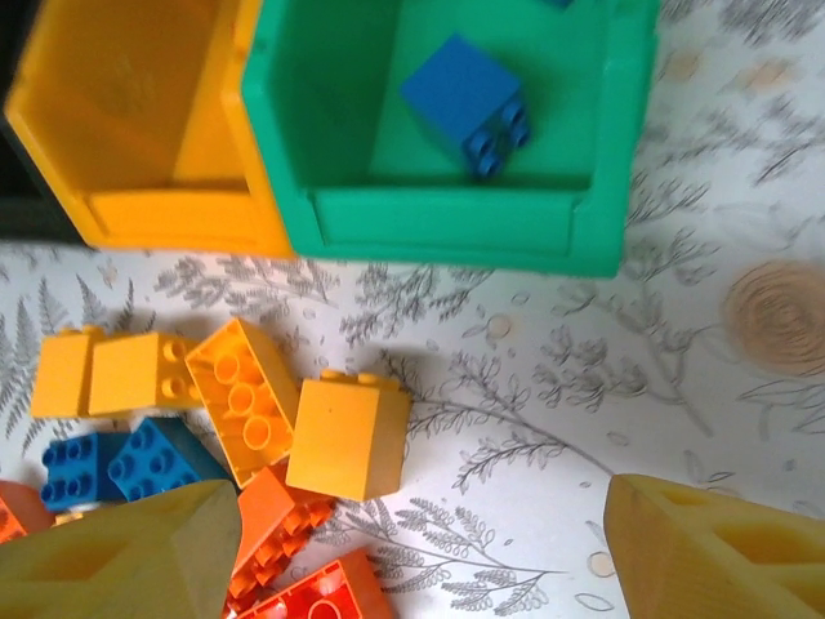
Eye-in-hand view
approach-axis distance from the gripper tips to the yellow plastic bin at (142,219)	6.0 inches
lateral correction for the plain yellow brick at (346,436)	Left
Image up/down needed from the gripper axis for the yellow plastic bin at (142,219)	Up
